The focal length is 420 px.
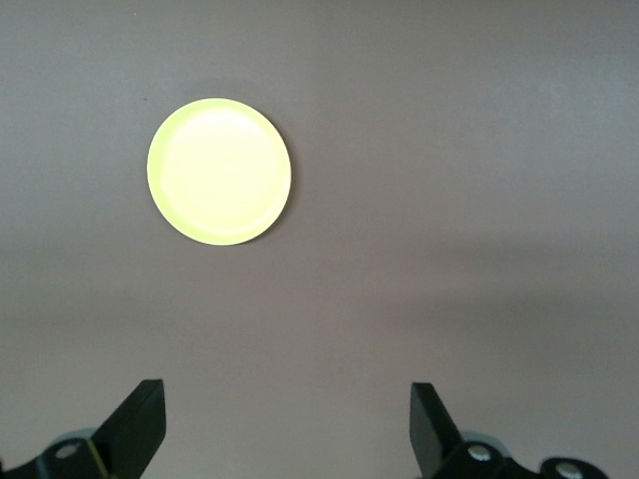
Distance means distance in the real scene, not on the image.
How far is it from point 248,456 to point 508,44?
0.658 meters

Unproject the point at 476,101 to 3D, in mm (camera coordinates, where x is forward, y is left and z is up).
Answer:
(510, -192, 169)

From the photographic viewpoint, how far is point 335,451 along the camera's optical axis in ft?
1.986

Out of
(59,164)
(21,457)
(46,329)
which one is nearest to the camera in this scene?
(59,164)

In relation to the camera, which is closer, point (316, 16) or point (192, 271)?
point (316, 16)

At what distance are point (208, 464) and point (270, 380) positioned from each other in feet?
0.560

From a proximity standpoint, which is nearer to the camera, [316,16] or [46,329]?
[316,16]

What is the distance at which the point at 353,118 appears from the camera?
0.519 m

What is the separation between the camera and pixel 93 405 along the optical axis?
61.0 centimetres

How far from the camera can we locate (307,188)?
538 millimetres

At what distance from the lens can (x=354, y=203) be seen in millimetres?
538

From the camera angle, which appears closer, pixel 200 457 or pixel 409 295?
pixel 409 295

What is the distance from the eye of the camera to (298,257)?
1.820 feet

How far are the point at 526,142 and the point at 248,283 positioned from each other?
398 millimetres

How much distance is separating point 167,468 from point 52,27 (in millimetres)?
629

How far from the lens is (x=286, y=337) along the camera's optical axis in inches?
22.68

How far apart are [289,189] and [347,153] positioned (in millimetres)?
85

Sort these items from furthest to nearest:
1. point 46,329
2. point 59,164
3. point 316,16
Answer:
point 46,329
point 59,164
point 316,16

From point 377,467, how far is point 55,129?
0.644 metres

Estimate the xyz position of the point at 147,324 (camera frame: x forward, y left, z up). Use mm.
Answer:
(582, 241, -119)

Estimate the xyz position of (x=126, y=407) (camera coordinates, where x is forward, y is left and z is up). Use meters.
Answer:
(0.128, 0.059, -0.052)

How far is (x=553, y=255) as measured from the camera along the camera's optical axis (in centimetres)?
53.9

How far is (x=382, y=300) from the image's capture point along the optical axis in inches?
22.06
